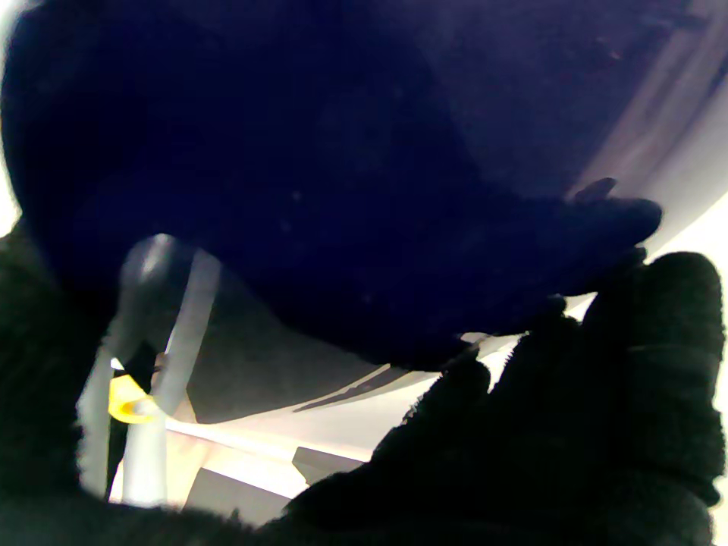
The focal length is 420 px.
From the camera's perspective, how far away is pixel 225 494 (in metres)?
0.583

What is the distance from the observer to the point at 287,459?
578mm

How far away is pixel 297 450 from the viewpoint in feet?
1.878

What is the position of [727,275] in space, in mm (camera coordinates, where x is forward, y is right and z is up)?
(129, 120, -1)

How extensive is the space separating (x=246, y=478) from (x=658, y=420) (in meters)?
0.624

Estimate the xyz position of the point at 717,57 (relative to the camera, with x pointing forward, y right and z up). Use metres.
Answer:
(0.071, 0.064, 0.039)

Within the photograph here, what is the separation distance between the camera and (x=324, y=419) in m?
0.416

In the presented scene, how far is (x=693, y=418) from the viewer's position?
2.38 inches

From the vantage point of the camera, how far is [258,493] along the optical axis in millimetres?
563

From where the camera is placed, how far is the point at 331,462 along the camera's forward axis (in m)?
0.537

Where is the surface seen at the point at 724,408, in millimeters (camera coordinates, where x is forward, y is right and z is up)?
(195, 181, -68)

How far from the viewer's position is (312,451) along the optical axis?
0.557 meters

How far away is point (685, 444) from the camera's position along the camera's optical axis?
0.059 m
